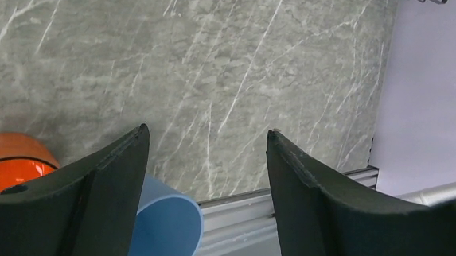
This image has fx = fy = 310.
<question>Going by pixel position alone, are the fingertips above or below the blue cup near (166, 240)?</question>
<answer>In the image, the fingertips are above the blue cup near (166, 240).</answer>
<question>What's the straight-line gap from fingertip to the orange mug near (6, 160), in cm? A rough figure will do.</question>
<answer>Estimated at 17 cm.</answer>
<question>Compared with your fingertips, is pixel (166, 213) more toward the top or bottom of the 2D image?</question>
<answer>Pixel (166, 213) is nearer the bottom of the 2D image than the fingertips.</answer>
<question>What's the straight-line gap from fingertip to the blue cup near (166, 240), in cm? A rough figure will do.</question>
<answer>Estimated at 21 cm.</answer>
